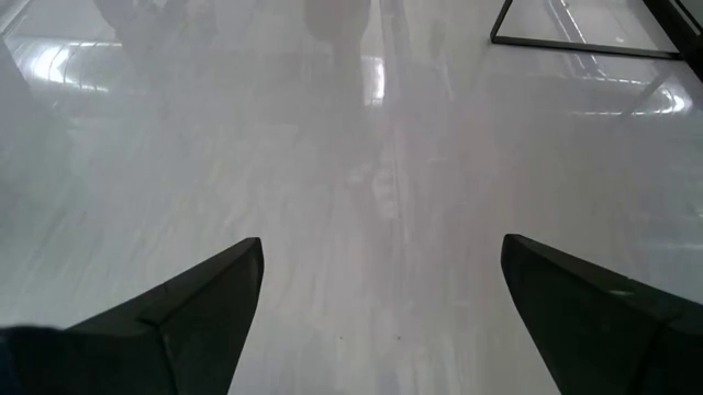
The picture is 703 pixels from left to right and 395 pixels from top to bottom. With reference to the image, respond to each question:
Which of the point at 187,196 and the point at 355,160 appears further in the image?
the point at 355,160

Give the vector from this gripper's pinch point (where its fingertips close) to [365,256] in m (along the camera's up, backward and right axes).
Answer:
(-0.019, -0.112, -0.001)

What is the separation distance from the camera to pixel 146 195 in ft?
0.76

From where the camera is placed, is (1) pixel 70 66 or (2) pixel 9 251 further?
(1) pixel 70 66

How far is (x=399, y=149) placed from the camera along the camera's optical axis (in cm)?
26.8

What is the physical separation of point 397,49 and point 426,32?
4.4 cm

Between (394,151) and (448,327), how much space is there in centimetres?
12.8

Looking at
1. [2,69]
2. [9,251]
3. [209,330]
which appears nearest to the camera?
[209,330]

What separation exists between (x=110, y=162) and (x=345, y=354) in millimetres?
203

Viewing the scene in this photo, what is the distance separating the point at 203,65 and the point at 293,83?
0.08 meters

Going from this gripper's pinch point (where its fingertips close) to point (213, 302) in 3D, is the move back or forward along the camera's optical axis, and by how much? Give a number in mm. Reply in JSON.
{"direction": "back", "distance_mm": 35}

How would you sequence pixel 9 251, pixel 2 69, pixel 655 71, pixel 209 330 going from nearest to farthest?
pixel 209 330, pixel 9 251, pixel 2 69, pixel 655 71

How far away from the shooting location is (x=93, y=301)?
0.19 meters

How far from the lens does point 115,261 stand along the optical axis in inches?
8.15

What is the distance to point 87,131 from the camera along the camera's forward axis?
0.835 ft

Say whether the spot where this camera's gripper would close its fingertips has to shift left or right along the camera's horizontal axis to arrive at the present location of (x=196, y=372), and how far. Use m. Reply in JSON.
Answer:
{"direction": "left", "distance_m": 0.041}

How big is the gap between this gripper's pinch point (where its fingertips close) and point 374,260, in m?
0.11

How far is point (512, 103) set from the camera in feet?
0.99

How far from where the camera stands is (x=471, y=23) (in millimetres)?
363

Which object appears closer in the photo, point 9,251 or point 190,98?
point 9,251

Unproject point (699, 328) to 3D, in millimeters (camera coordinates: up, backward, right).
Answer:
(-21, -57, 56)

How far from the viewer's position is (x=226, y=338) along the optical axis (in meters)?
0.08

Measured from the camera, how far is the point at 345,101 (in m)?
0.29

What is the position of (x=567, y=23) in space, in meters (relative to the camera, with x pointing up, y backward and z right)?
(0.186, -0.374, 0.232)

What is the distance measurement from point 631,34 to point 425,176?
311mm

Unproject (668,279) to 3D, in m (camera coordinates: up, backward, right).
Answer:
(-0.054, -0.229, 0.209)

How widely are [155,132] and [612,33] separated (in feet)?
1.49
